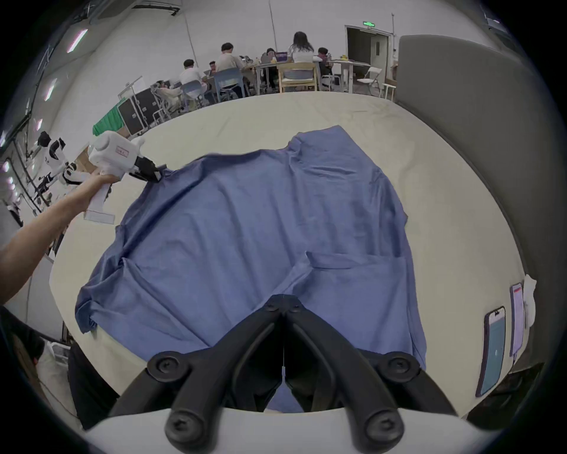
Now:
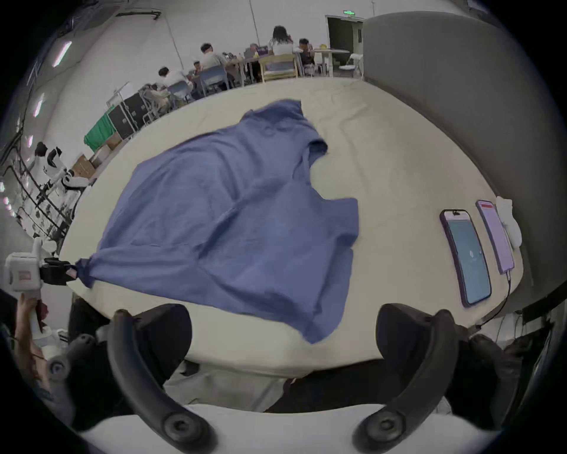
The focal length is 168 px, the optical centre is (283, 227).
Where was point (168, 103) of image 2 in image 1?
[179, 103]
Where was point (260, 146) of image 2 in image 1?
[308, 208]
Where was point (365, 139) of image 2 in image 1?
[430, 209]
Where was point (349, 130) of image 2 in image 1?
[411, 189]
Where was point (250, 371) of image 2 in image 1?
out of view
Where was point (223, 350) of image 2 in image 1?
out of view
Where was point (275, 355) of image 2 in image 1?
out of view
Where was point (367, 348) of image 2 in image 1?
out of view
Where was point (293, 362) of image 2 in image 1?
out of view
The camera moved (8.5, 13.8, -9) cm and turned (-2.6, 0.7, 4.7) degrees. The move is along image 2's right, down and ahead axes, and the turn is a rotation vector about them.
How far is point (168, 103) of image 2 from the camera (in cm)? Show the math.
In image 1: (179, 103)
Lens distortion: too large to triangulate
Depth ≈ 245.4 cm
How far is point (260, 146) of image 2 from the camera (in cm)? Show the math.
In image 1: (308, 208)
Lens distortion: too large to triangulate
Depth ≈ 34.6 cm
